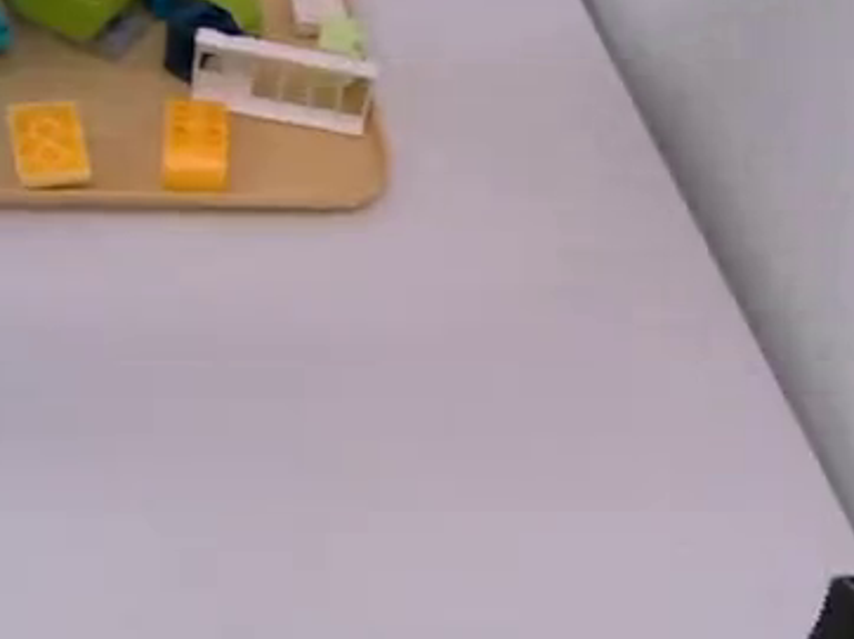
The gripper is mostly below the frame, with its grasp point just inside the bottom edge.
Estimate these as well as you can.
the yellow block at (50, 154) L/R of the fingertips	left
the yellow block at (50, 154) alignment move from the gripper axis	left: 15 cm, down: 6 cm
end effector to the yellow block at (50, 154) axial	35 cm
